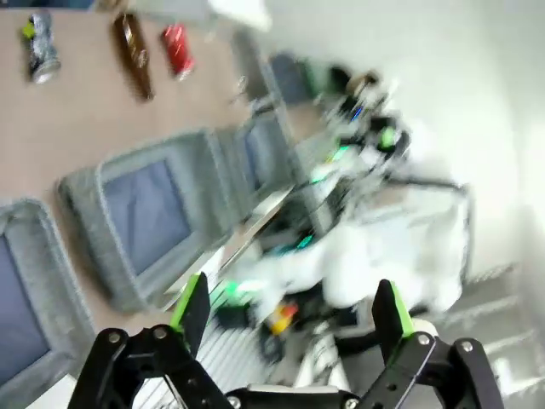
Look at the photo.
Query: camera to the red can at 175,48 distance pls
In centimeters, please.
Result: 62.8 centimeters
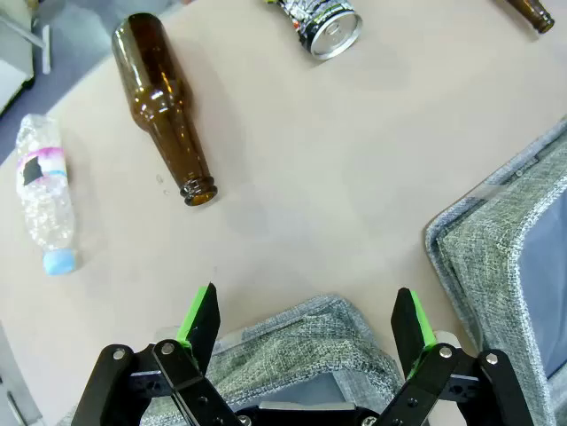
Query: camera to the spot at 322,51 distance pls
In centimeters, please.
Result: 24.2 centimeters
